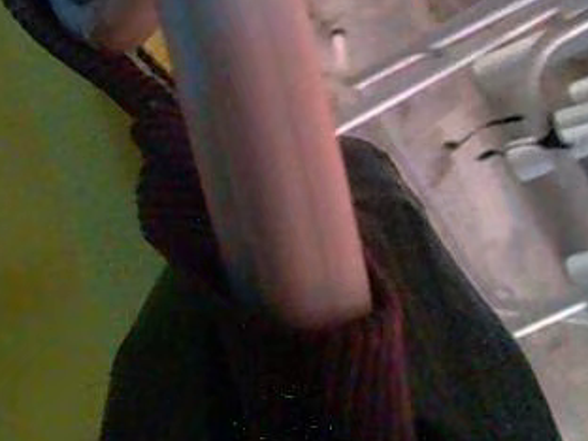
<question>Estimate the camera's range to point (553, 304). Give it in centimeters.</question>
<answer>About 98.0 cm.</answer>
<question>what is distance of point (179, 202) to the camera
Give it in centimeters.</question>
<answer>About 6.6 cm.</answer>
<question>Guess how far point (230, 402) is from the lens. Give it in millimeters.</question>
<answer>About 62 mm.</answer>
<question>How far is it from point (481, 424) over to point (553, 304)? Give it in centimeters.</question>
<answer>About 96.8 cm.</answer>
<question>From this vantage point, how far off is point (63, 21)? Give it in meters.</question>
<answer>About 0.074 m.</answer>
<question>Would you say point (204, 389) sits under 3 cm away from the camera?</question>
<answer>No.</answer>
